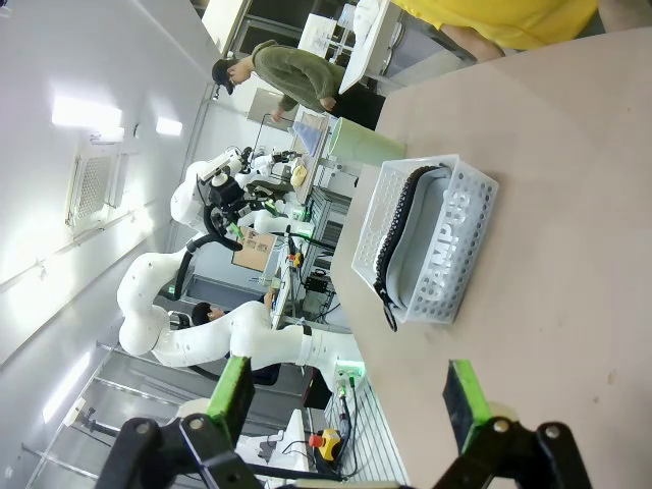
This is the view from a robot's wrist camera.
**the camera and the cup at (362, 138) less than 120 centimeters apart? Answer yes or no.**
yes

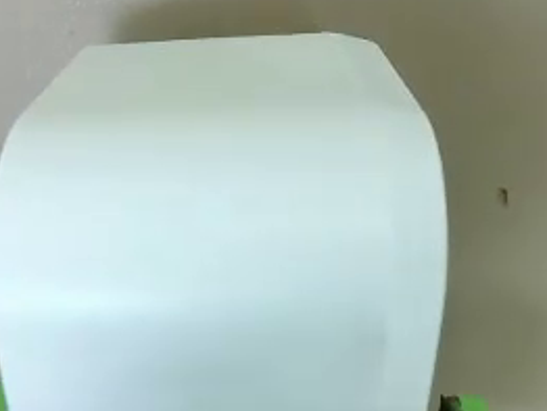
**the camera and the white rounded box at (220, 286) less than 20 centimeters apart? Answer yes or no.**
yes

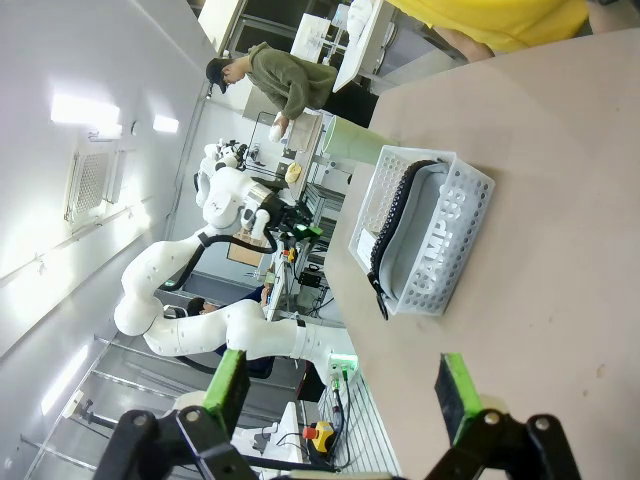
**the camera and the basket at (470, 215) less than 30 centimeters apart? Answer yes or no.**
no

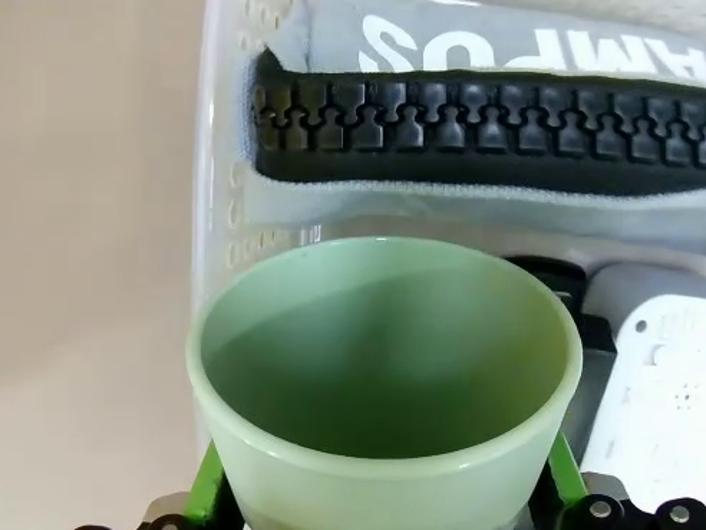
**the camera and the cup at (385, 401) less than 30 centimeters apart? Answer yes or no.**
yes

